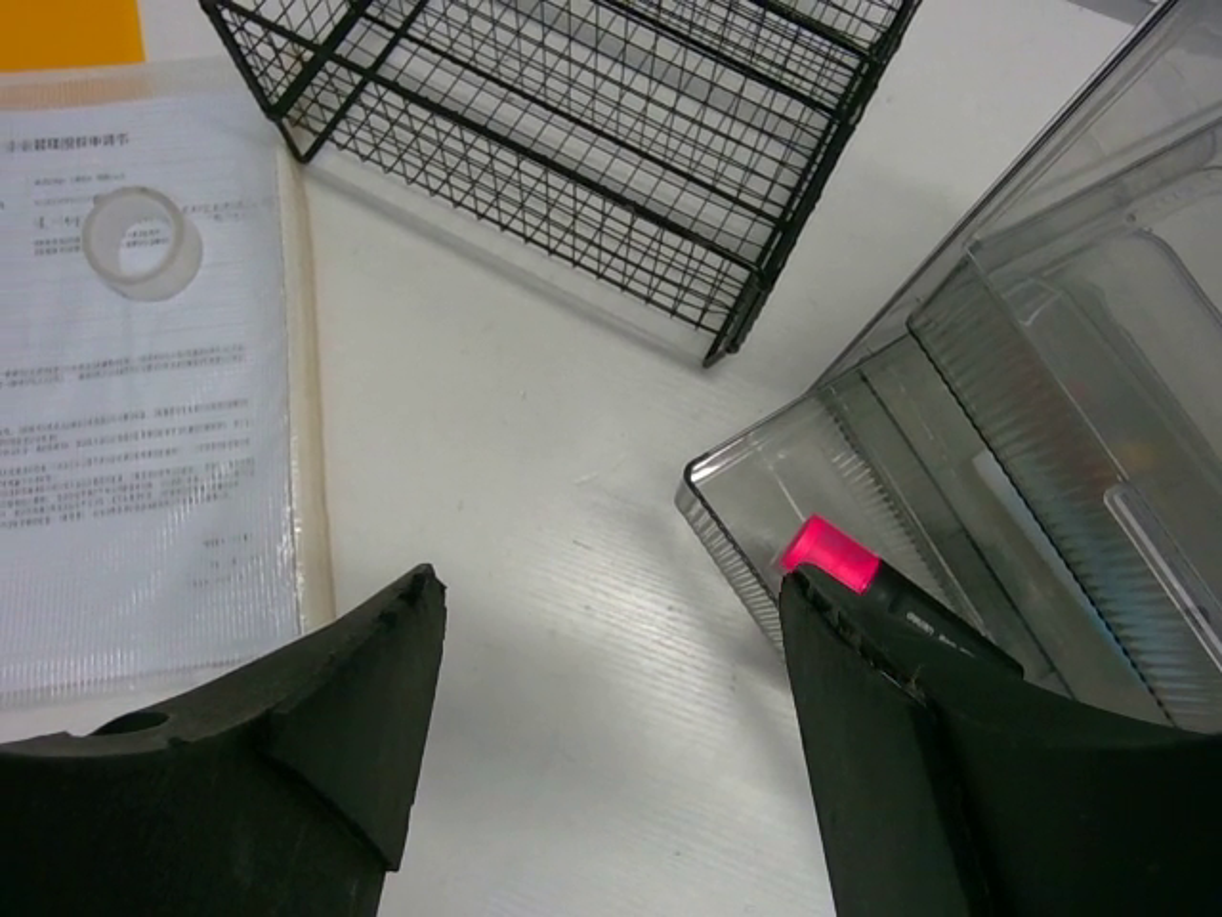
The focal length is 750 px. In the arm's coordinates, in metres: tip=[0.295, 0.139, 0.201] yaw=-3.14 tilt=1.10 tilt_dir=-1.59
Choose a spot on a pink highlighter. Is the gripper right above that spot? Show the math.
Pink highlighter: pixel (829, 543)
Spot straight below the gripper: (597, 627)
Gap right in the picture ≈ 0.091 m
Gap up in the picture ≈ 0.029 m
Picture right, in the arm's axes = (cos(yaw), sin(yaw)) = (cos(-3.14), sin(-3.14)) = (-1.000, -0.002)
Picture up, in the arm's axes = (-sin(yaw), cos(yaw)) = (0.002, -1.000)
Move = gap right · picture right + gap up · picture up = 0.091 · (-1.000, -0.002) + 0.029 · (0.002, -1.000) = (-0.091, -0.029) m
New position = tip + move = (0.295, 0.139) + (-0.091, -0.029) = (0.204, 0.110) m
Length of the move = √((-0.091)² + (-0.029)²) = 0.096 m
Lined up (within 0.02 m)? 0.096 ≥ 0.02, so no
